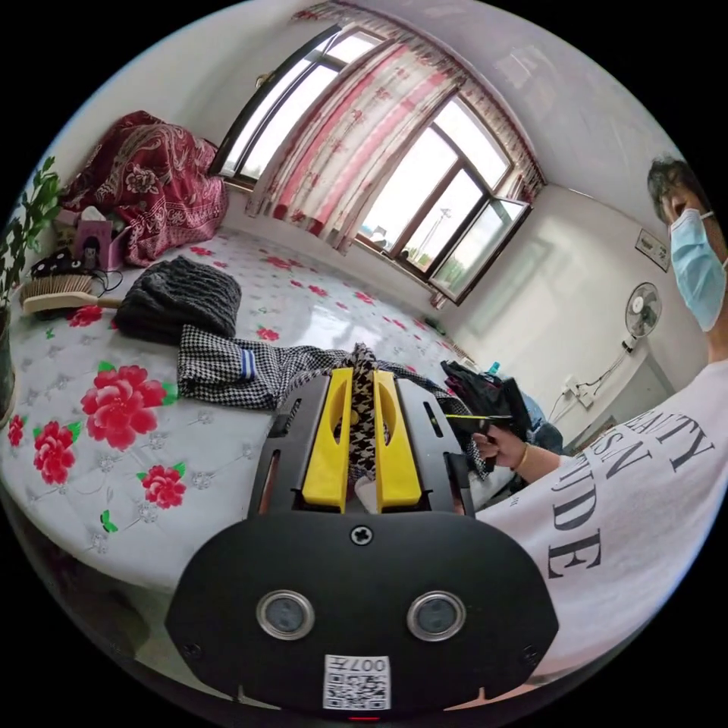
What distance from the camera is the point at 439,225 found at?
2425 mm

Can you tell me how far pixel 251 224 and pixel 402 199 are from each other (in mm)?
1793

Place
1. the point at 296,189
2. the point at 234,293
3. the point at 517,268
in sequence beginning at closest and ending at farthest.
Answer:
the point at 234,293 → the point at 296,189 → the point at 517,268

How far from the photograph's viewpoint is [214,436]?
0.391 metres

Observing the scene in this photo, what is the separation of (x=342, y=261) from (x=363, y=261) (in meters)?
0.242

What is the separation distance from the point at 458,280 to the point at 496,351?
3.737 ft

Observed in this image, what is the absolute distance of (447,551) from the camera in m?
0.042

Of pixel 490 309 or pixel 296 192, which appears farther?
pixel 490 309

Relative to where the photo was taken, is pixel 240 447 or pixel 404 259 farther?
pixel 404 259

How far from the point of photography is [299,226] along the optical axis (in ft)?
5.496

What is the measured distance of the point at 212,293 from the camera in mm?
540

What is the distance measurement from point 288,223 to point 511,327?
2.657 meters

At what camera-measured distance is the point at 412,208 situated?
7.326 ft

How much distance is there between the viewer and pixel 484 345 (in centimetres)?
245.3

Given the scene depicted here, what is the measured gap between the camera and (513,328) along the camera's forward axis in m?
2.176

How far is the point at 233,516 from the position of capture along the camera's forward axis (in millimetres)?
291

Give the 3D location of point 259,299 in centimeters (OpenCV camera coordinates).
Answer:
(-54.1, -34.5, 93.5)

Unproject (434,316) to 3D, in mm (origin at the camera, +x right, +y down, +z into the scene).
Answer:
(950, -767, 2961)

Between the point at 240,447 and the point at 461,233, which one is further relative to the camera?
the point at 461,233

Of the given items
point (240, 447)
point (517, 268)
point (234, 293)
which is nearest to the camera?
point (240, 447)

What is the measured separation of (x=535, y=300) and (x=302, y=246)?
8.640 feet

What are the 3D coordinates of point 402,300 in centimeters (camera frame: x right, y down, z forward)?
(42.7, -89.7, 268.1)

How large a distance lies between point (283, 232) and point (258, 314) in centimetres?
137.7
